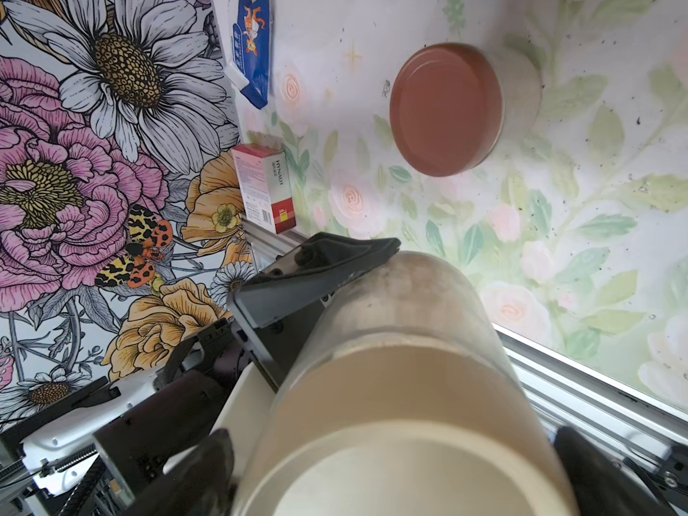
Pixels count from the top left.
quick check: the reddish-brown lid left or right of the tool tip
right
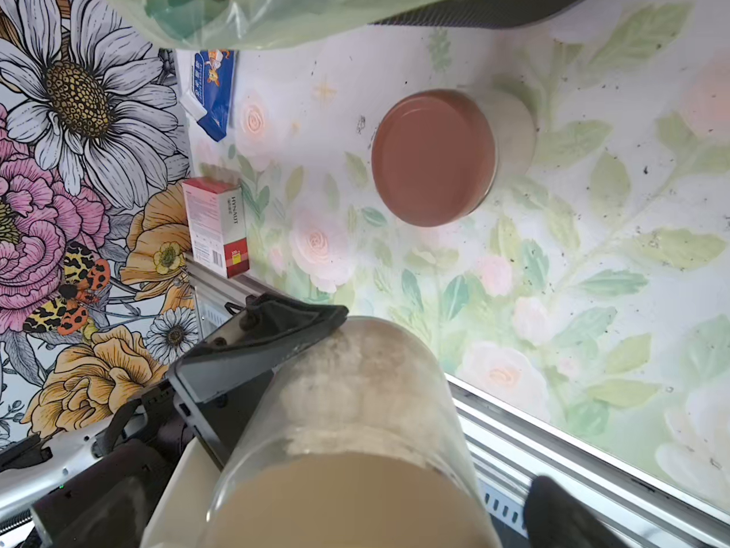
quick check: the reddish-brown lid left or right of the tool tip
right
